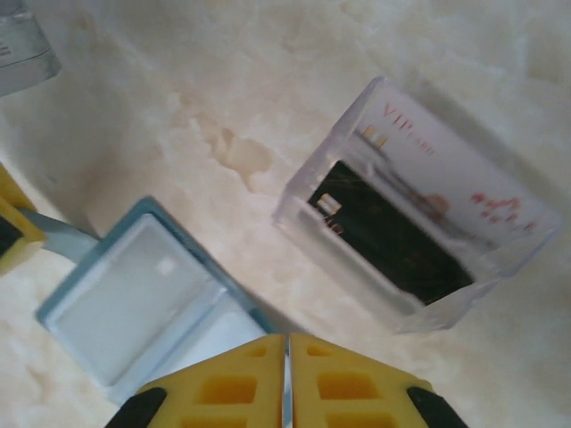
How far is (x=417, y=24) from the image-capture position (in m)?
0.22

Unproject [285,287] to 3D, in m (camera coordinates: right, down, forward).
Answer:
(0.000, 0.042, 0.214)

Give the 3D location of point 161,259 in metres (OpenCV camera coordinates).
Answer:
(-0.076, 0.025, 0.215)

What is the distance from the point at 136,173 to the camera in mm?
227

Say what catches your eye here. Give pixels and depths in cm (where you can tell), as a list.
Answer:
- clear tray (352, 272)
- card holder (143, 294): 21.3 cm

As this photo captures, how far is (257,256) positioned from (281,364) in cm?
14.4

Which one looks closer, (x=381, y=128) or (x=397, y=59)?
(x=381, y=128)

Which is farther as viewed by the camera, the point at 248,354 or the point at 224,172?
the point at 224,172

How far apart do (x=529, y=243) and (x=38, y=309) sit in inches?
10.92

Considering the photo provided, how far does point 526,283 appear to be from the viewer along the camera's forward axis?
0.670ft

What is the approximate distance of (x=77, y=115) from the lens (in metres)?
0.23

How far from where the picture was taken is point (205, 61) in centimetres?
23.0

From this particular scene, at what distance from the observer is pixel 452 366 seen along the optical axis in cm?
20.3

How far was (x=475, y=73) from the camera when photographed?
21.6 centimetres

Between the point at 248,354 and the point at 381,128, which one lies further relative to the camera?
the point at 381,128

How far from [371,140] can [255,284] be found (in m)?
0.11

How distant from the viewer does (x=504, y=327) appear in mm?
203

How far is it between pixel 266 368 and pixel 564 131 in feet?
0.77
